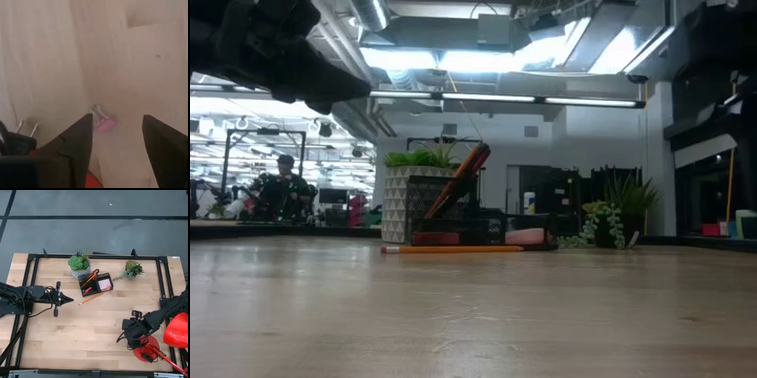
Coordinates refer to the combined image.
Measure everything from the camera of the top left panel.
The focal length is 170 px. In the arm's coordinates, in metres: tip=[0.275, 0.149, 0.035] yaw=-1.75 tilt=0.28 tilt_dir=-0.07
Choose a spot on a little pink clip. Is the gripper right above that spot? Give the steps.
Little pink clip: at (104, 123)
Spot straight below the gripper: (115, 110)
Gap right in the picture ≈ -0.011 m
Gap up in the picture ≈ -0.012 m
Picture right, in the arm's axes = (cos(yaw), sin(yaw)) = (cos(-1.75), sin(-1.75)) = (-0.178, -0.984)
Picture up, in the arm's axes = (-sin(yaw), cos(yaw)) = (0.984, -0.178)
Move = gap right × picture right + gap up × picture up = -0.011 × (-0.178, -0.984) + (-0.012) × (0.984, -0.178) = (-0.010, 0.013) m
Target = tip + move = (0.275, 0.149) + (-0.010, 0.013) = (0.265, 0.162) m
Length of the move = √((-0.010)² + 0.013²) = 0.016 m
Lined up (within 0.02 m)? 0.016 < 0.02, so yes
